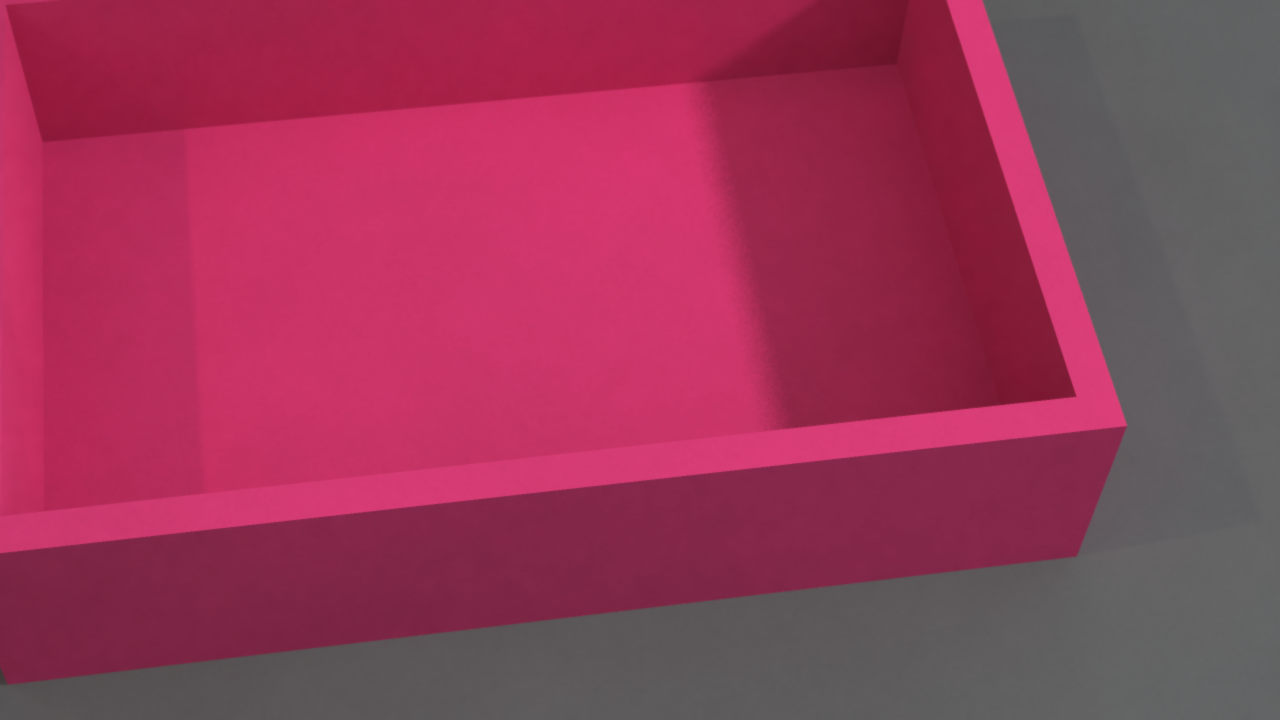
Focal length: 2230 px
Q: distance camera the surface at (651, 527)
Measure in cm. Tell me briefly.
A: Around 30.4 cm.
Q: Q: distance between the tray near (515, 311) and the surface at (794, 669) (cm)? Tell me briefly.
A: The distance is about 7.3 cm.
Q: From where this photo was taken, how far away is the tray near (515, 311) (cm)? Tell me briefly.
A: The camera is 34.9 cm from the tray near (515, 311).
Q: Camera distance of the surface at (646, 267) (cm)? Tell me briefly.
A: The camera is 35.5 cm from the surface at (646, 267).
Q: Tell me how far into the scene the surface at (123, 676) sits, measured from the camera. Measure in cm. Tell me briefly.
A: It's roughly 31.3 cm from the lens.
Q: What distance is the surface at (794, 669) from the camera at (cm)? Tell me briefly.
A: It's about 31.7 cm away.
